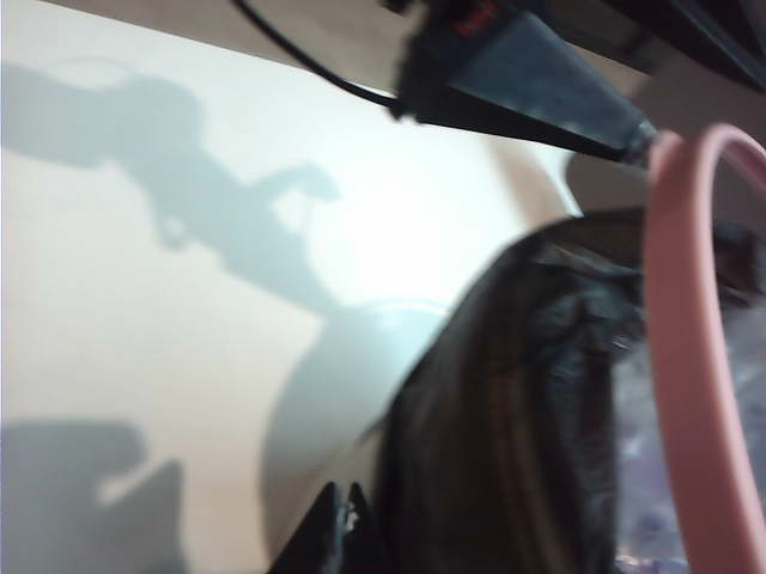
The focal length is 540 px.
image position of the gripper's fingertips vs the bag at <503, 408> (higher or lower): lower
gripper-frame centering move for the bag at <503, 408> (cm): 4.1 right and 3.2 down
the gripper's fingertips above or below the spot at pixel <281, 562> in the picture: above
